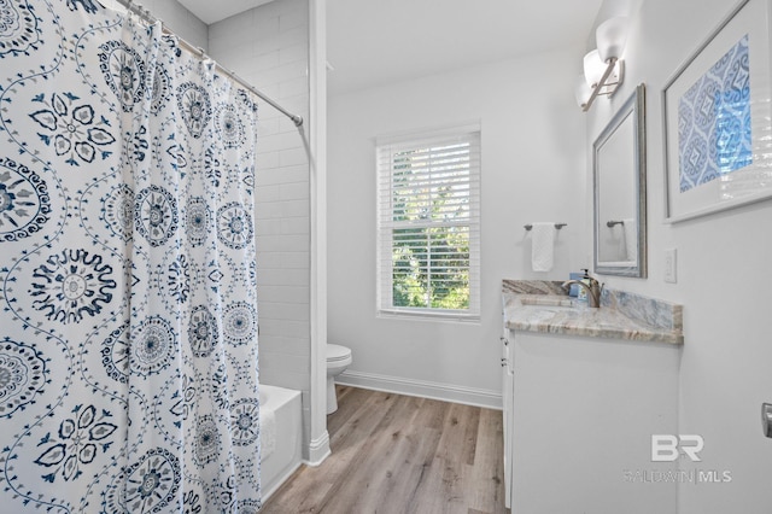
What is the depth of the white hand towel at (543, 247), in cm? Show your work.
Opposite edges: (543, 222), (543, 272)
Physical size: about 35.4 cm
Apparent size = 272 - 222 = 50 px
Focal length: about 320 px
Depth = focal length * physical size / apparent size = 320 * 35.4 / 50 = 226.6 cm
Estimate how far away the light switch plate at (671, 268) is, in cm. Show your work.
Opposite edges: (670, 248), (670, 283)
Physical size: about 13.1 cm
Apparent size = 283 - 248 = 35 px
Depth = focal length * physical size / apparent size = 320 * 13.1 / 35 = 119.8 cm
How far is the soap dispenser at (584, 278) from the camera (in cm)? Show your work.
Opposite edges: (585, 268), (582, 300)
Physical size: about 20.7 cm
Apparent size = sqrt((585 - 582)^2 + (300 - 268)^2) = 32 px
Depth = focal length * physical size / apparent size = 320 * 20.7 / 32 = 207.0 cm
